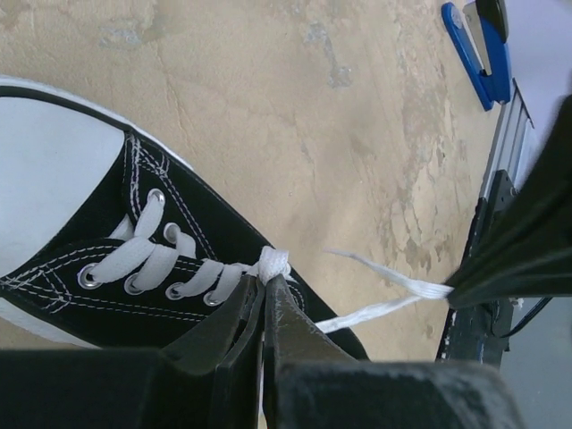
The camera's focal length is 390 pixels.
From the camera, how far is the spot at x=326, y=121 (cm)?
29.2

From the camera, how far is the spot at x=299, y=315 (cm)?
9.9

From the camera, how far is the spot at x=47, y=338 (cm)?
14.8

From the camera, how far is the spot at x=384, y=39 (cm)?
36.9

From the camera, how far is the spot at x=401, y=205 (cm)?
34.9

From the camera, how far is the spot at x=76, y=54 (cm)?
17.6

